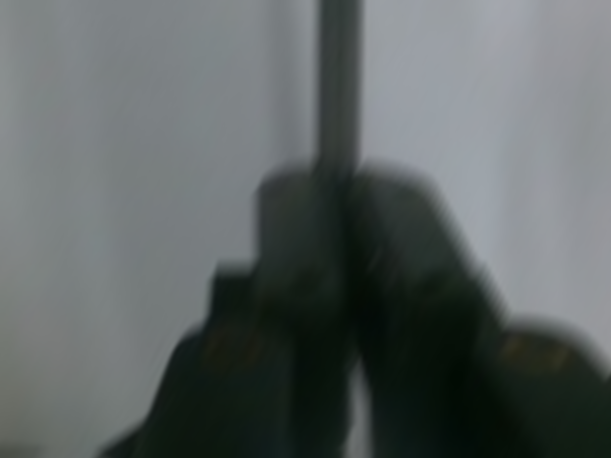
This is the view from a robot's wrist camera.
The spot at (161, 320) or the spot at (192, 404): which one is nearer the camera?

spot at (192, 404)

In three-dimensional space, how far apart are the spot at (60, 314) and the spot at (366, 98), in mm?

88

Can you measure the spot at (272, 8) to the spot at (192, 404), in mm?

124

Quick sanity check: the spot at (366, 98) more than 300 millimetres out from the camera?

No.

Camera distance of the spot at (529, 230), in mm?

167

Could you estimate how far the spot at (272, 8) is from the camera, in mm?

169

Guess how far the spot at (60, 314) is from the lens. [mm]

179

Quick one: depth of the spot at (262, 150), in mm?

171

